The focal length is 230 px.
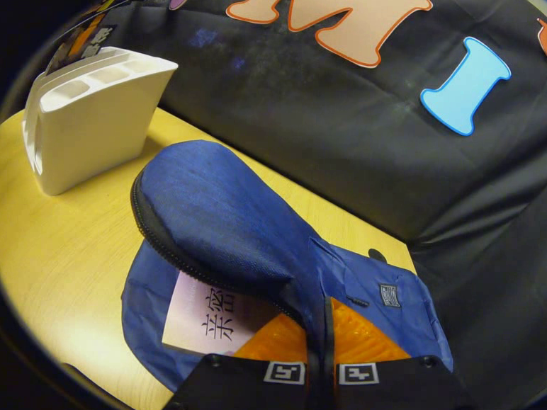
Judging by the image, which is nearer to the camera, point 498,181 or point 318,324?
point 318,324

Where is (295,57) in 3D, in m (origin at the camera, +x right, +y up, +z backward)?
(0.024, 0.356, -0.391)

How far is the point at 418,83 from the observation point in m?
0.34

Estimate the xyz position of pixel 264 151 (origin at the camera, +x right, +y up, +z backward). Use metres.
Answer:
(-0.025, 0.144, -0.537)

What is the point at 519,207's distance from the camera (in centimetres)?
38.8

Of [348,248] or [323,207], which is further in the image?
[323,207]

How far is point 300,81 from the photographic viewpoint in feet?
1.38

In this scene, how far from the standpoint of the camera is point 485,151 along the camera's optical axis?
0.35 meters

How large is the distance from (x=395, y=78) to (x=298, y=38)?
0.23m

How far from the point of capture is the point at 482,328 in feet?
1.32

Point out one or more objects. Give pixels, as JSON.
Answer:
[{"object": "schoolbag", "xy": [395, 297]}, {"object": "bookshelf", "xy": [91, 117]}, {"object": "pale-covered book", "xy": [203, 319]}]

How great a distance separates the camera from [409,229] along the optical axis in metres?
0.53

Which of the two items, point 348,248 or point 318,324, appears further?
point 348,248

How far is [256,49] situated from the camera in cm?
39.9

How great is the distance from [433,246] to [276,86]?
65.1cm

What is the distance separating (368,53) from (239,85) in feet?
0.98

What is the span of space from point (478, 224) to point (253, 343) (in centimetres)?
70.4

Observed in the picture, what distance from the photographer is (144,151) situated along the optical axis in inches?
14.66
